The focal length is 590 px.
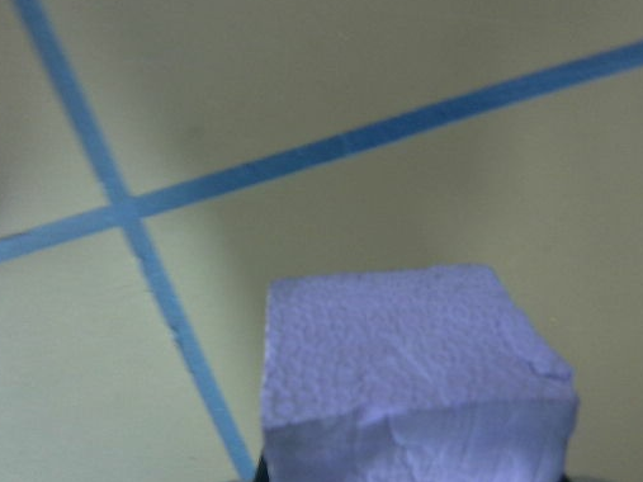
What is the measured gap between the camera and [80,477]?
0.304m

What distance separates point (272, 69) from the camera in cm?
23.0

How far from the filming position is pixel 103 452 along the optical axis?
0.298 m

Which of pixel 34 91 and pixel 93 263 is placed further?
pixel 93 263

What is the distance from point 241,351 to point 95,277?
7.3 centimetres

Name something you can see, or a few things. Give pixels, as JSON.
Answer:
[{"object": "block", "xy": [412, 406]}]

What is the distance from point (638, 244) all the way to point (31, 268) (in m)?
0.271

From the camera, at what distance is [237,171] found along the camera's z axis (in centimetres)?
24.6

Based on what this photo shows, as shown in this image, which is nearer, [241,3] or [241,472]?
[241,3]

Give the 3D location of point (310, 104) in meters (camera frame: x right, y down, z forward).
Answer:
(-0.005, -0.055, 0.236)

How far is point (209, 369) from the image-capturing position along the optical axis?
0.282 meters

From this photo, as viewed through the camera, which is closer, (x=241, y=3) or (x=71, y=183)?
(x=241, y=3)

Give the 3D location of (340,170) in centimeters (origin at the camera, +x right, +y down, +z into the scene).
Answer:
(0.8, -3.0, 24.6)

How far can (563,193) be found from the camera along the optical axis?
0.827ft

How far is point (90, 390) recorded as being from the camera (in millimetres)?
285

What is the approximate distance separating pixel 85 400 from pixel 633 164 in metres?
0.274

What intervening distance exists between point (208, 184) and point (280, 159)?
3.2 cm

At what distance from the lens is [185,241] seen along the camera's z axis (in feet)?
0.844
